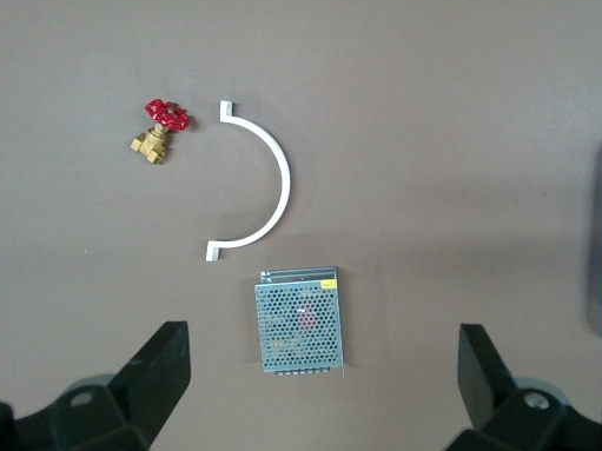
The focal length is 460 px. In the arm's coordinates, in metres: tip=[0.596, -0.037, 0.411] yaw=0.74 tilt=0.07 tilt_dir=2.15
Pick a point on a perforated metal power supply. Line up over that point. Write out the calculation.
Perforated metal power supply: pixel (297, 299)
Spot straight below the gripper: (341, 218)
Offset right in the picture: about -0.055 m
Offset up in the picture: about -0.092 m
Picture right, in the arm's axes = (cos(yaw), sin(yaw)) = (cos(0.74), sin(0.74)) = (0.738, 0.674)
Picture up, in the arm's axes = (-sin(yaw), cos(yaw)) = (-0.674, 0.738)
Move = offset right * picture right + offset up * picture up = -0.055 * (0.738, 0.674) + (-0.092) * (-0.674, 0.738) = (0.021, -0.105) m
Target = tip + move = (0.596, -0.037) + (0.021, -0.105) = (0.617, -0.142) m
Distance to move = sqrt(0.021^2 + (-0.105)^2) = 0.107 m
Lined up to begin with (within 0.02 m)? 0.107 >= 0.02, so no
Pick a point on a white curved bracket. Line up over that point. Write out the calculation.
White curved bracket: pixel (226, 106)
Spot straight below the gripper: (341, 218)
Offset right in the picture: about -0.135 m
Offset up in the picture: about 0.142 m
Picture right, in the arm's axes = (cos(yaw), sin(yaw)) = (cos(0.74), sin(0.74)) = (0.738, 0.674)
Picture up, in the arm's axes = (-sin(yaw), cos(yaw)) = (-0.674, 0.738)
Move = offset right * picture right + offset up * picture up = -0.135 * (0.738, 0.674) + 0.142 * (-0.674, 0.738) = (-0.195, 0.014) m
Target = tip + move = (0.596, -0.037) + (-0.195, 0.014) = (0.401, -0.023) m
Distance to move = sqrt((-0.195)^2 + 0.014^2) = 0.196 m
Lined up to begin with (within 0.02 m)? 0.196 >= 0.02, so no
